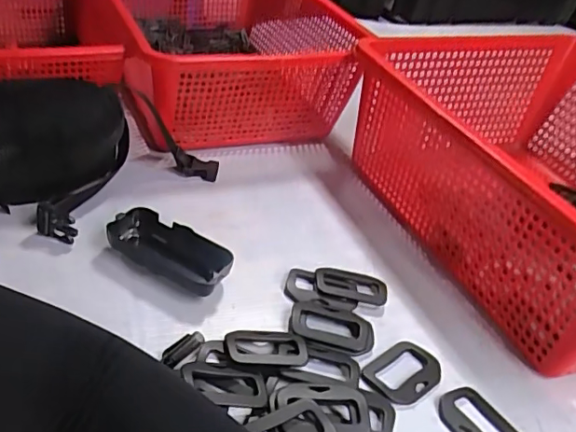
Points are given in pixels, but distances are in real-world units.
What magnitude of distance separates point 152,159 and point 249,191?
11.5cm

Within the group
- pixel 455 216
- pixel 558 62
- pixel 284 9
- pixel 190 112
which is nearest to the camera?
pixel 455 216

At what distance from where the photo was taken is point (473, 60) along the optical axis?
698 millimetres

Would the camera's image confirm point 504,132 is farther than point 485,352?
Yes

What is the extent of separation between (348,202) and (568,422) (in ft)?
0.917

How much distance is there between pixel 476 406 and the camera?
40.9 centimetres

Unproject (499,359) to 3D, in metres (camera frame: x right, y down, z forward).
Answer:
(0.164, 0.118, 0.455)

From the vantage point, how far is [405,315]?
0.471m

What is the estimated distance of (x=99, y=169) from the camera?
0.489 meters

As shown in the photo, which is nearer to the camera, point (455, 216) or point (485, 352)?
point (485, 352)

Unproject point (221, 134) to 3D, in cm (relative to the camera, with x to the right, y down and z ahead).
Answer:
(-8.0, -9.0, 62.3)

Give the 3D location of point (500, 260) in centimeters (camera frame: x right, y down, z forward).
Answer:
(16.6, 4.1, 47.7)

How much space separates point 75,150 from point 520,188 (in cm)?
35.7

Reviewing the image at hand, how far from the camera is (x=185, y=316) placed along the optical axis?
0.407 m

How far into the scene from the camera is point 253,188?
58.3 cm

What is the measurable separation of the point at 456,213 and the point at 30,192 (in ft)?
1.247

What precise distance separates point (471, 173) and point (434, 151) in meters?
0.057

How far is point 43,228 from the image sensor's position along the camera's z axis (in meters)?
0.439

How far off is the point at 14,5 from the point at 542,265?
2.191 feet

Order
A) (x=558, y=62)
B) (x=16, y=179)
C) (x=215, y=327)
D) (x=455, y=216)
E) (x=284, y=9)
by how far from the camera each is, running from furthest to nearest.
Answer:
(x=284, y=9) > (x=558, y=62) > (x=455, y=216) > (x=16, y=179) > (x=215, y=327)

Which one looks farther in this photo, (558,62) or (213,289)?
(558,62)

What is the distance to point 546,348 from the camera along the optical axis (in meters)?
0.443

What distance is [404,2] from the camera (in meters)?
1.177
